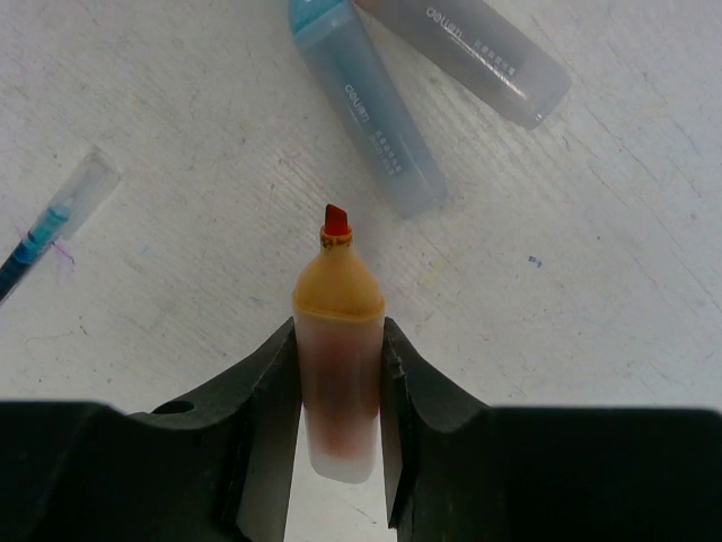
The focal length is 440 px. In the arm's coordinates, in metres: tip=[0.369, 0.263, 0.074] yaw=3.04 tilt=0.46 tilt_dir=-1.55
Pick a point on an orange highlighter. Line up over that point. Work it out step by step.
Orange highlighter: pixel (340, 305)
Where the gripper would land: (342, 327)
Error right in the picture ≈ 0.002 m
Error up in the picture ≈ 0.021 m
Picture right, in the arm's axes = (cos(yaw), sin(yaw)) = (cos(3.04), sin(3.04)) = (-0.995, 0.101)
Picture up, in the arm's axes = (-sin(yaw), cos(yaw)) = (-0.101, -0.995)
Move = error right * picture right + error up * picture up = 0.002 * (-0.995, 0.101) + 0.021 * (-0.101, -0.995) = (-0.004, -0.021) m
Target = tip + move = (0.369, 0.263) + (-0.004, -0.021) = (0.365, 0.242) m
Length of the move = sqrt((-0.004)^2 + (-0.021)^2) = 0.021 m
Lined up before moving (within 0.02 m)? 0.021 >= 0.02, so no
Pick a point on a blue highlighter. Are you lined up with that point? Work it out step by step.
Blue highlighter: pixel (332, 40)
Where the gripper would land: (342, 327)
Error right in the picture ≈ -0.007 m
Error up in the picture ≈ 0.088 m
Picture right, in the arm's axes = (cos(yaw), sin(yaw)) = (cos(3.04), sin(3.04)) = (-0.995, 0.101)
Picture up, in the arm's axes = (-sin(yaw), cos(yaw)) = (-0.101, -0.995)
Move = error right * picture right + error up * picture up = -0.007 * (-0.995, 0.101) + 0.088 * (-0.101, -0.995) = (-0.002, -0.088) m
Target = tip + move = (0.369, 0.263) + (-0.002, -0.088) = (0.367, 0.175) m
Length of the move = sqrt((-0.002)^2 + (-0.088)^2) = 0.088 m
Lined up (within 0.02 m)? 0.088 >= 0.02, so no
